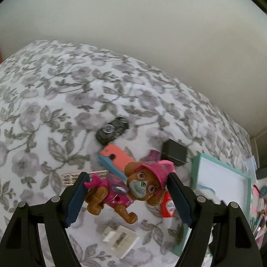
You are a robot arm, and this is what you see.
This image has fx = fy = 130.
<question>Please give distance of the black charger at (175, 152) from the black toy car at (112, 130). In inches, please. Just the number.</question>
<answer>5.1</answer>
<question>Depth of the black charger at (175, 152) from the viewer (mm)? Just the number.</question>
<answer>240</answer>
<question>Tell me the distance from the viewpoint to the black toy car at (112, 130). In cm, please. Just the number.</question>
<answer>22.7</answer>
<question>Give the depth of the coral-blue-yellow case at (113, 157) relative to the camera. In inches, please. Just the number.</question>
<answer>8.3</answer>
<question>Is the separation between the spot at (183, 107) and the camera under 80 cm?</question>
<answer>yep</answer>
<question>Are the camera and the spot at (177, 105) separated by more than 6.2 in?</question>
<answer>yep</answer>
